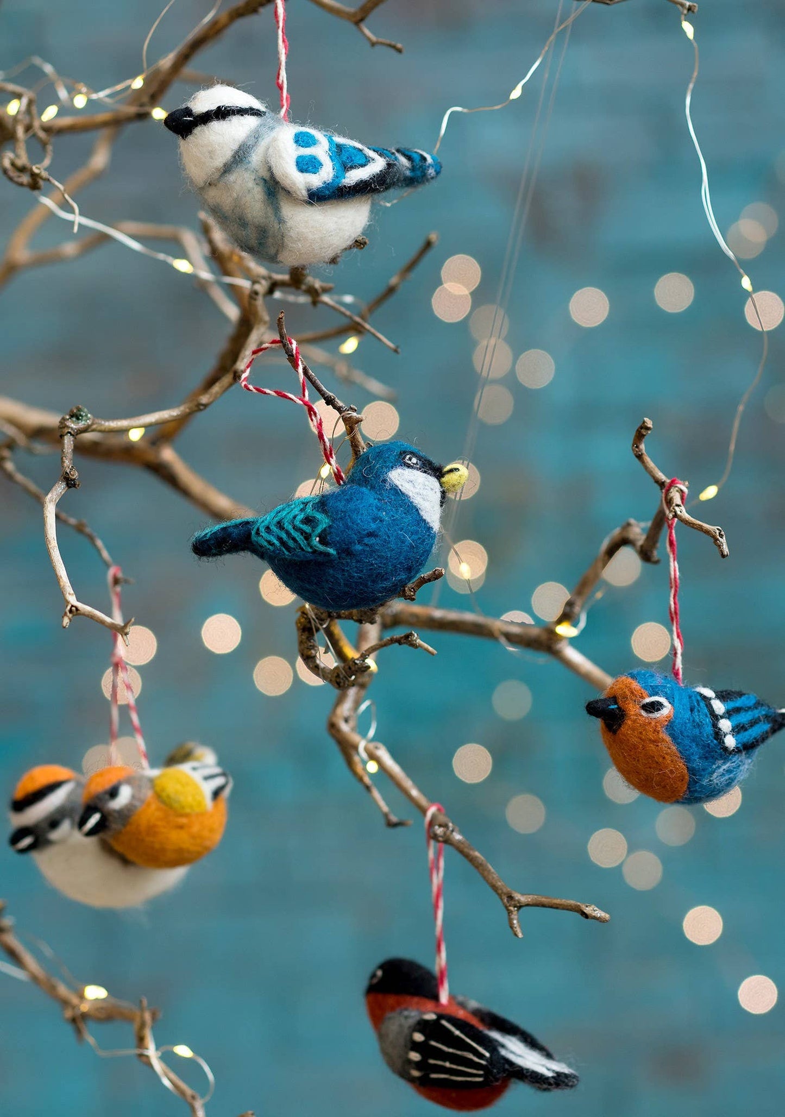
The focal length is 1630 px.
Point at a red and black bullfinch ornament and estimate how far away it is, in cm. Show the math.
Location: (452, 1041)
Opposite edges: (365, 994), (569, 1088)
Span in the image = sqrt((569 - 365)^2 + (1088 - 994)^2) = 225 px
True span: about 8.9 cm
Depth = focal length * true span / span in the image = 1630 * 8.9 / 225 = 64.5 cm
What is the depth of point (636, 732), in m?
0.592
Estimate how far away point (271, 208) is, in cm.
57.8
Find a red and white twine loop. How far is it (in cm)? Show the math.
Location: (673, 577)
Opposite edges: (671, 479), (680, 685)
Span in the image = sqrt((680 - 671)^2 + (685 - 479)^2) = 206 px
True span: about 7.7 cm
Depth = focal length * true span / span in the image = 1630 * 7.7 / 206 = 60.9 cm
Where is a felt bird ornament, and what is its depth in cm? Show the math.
Location: (285, 176)
Opposite edges: (164, 123), (428, 181)
Span in the image = sqrt((428 - 164)^2 + (181 - 123)^2) = 270 px
True span: about 9.6 cm
Depth = focal length * true span / span in the image = 1630 * 9.6 / 270 = 58.0 cm
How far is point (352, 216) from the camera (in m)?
0.593
